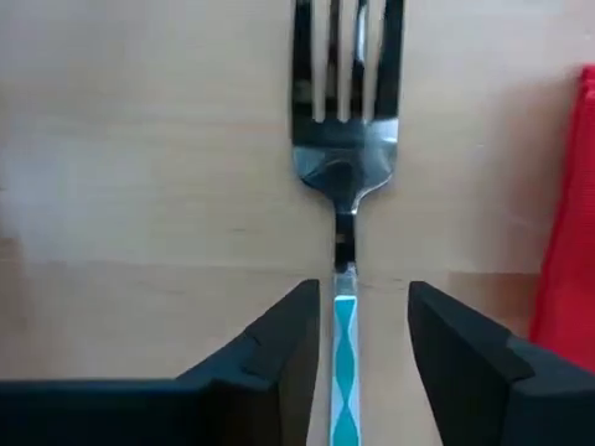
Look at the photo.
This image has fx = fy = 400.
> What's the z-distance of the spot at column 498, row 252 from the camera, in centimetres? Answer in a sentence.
The spot at column 498, row 252 has a depth from the camera of 11.6 cm.
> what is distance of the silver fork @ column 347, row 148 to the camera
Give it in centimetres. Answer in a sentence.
Measured from the camera, the silver fork @ column 347, row 148 is 10.6 cm away.
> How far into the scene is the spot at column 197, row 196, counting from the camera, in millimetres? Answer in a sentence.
The range from the camera to the spot at column 197, row 196 is 112 mm.
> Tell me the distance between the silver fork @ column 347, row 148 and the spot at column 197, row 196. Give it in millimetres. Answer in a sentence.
The estimated distance from the spot at column 197, row 196 to the silver fork @ column 347, row 148 is 43 mm.
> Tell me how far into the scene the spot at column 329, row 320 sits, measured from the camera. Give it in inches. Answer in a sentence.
The estimated depth of the spot at column 329, row 320 from the camera is 4.8 in.
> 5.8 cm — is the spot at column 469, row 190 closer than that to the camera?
Nope
